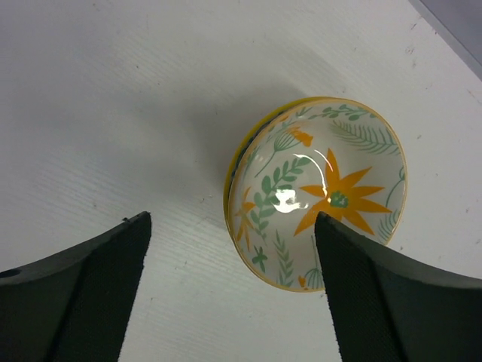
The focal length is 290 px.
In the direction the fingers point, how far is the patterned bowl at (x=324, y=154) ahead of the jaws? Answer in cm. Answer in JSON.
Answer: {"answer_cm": 8.2}
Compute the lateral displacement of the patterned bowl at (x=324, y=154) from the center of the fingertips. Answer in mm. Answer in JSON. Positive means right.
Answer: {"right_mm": 68}
